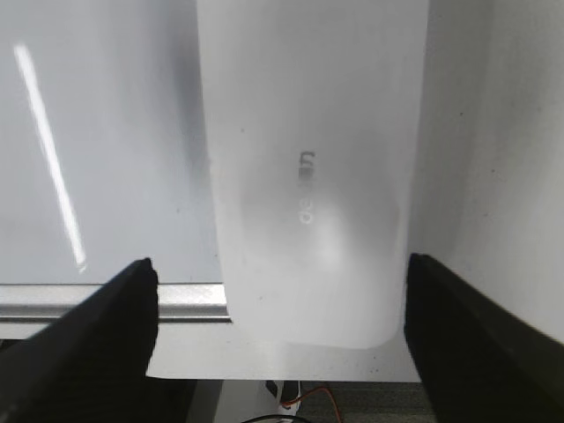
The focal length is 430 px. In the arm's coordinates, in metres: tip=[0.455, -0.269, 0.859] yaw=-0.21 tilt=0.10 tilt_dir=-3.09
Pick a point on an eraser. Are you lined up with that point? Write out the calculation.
Eraser: at (308, 133)
Spot straight below the gripper: (287, 227)
Error right in the picture ≈ 0.007 m
Error up in the picture ≈ 0.034 m
Picture right, in the arm's axes = (cos(yaw), sin(yaw)) = (cos(-0.21), sin(-0.21)) = (0.978, -0.208)
Picture up, in the arm's axes = (-sin(yaw), cos(yaw)) = (0.208, 0.978)
Move = error right × picture right + error up × picture up = 0.007 × (0.978, -0.208) + 0.034 × (0.208, 0.978) = (0.014, 0.032) m
New position = tip + move = (0.455, -0.269) + (0.014, 0.032) = (0.469, -0.237) m
Distance to move = √(0.014² + 0.032²) = 0.035 m
Lined up (within 0.02 m)? 0.035 ≥ 0.02, so no
